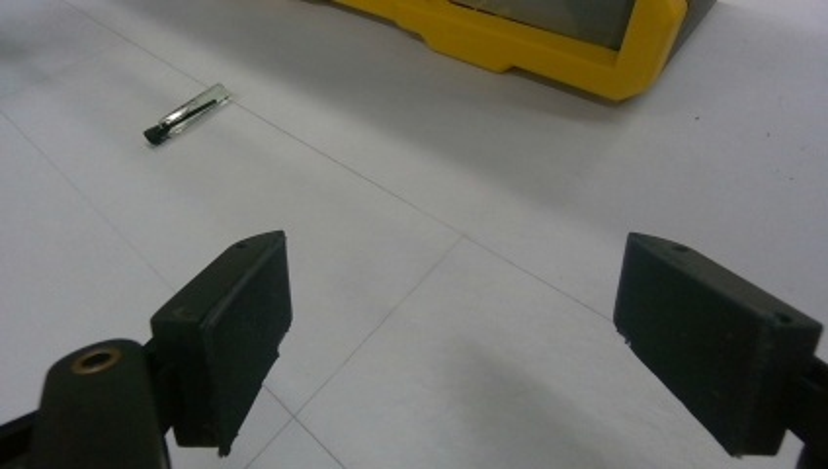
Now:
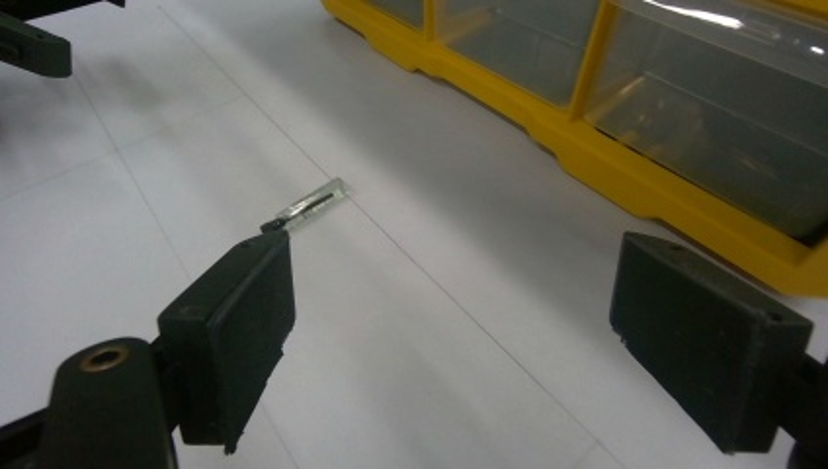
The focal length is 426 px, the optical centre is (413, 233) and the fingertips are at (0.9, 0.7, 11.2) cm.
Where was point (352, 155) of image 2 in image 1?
[232, 69]
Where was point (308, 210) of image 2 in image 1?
[193, 115]
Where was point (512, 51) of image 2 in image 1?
out of view
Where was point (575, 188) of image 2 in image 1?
[445, 63]
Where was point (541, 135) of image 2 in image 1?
[407, 20]
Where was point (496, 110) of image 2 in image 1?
[366, 11]
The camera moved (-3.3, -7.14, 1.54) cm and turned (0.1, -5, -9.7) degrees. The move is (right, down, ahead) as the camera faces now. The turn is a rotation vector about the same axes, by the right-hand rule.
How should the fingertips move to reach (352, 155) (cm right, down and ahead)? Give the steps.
Match in image 1: (232, 69)
Lens distortion: small
Without the rotation = (232, 69) rotated by (-0.1, 5, 9.7) degrees = (303, 50)
Shift in y = 50 - 155 = -105 px
Pixels from centre = 50 - 233 = -183 px
Depth = (focal length × move down - pixels from centre × move ahead) / shift = (426 × (-7.14) - (-183) × 1.54) / (-105) = (-3041.64 - (-281.82)) / (-105) = -2759.82 / (-105) = 26.3 cm
Right of the camera = (x - centre x) × depth / focal length = (352 - 413) × 26.3 / 426 = -3.8 cm
Down from the camera = (y - centre y) × depth / focal length = (155 - 233) × 26.3 / 426 = -4.8 cm
From the fingertips = (right, down, depth) - fingertips = (-3.8, -4.8, 26.3) - (0.9, 0.7, 11.2) = (-4.7, -5.5, 15.1) cm
Would the fingertips close on that exact spot? no
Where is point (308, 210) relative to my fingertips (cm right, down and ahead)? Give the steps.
Match in image 1: (193, 115)
Lens distortion: small
Without the rotation = (193, 115) rotated by (-0.1, 5, 9.7) degrees = (260, 89)
Shift in y = 89 - 210 = -121 px
Pixels from centre = 89 - 233 = -144 px
Depth = (focal length × move down - pixels from centre × move ahead) / shift = (426 × (-7.14) - (-144) × 1.54) / (-121) = (-3041.64 - (-221.76)) / (-121) = -2819.88 / (-121) = 23.3 cm
Right of the camera = (x - centre x) × depth / focal length = (308 - 413) × 23.3 / 426 = -5.7 cm
Down from the camera = (y - centre y) × depth / focal length = (210 - 233) × 23.3 / 426 = -1.3 cm
From the fingertips = (right, down, depth) - fingertips = (-5.7, -1.3, 23.3) - (0.9, 0.7, 11.2) = (-6.6, -2.0, 12.1) cm
Would the fingertips close on that exact spot? no
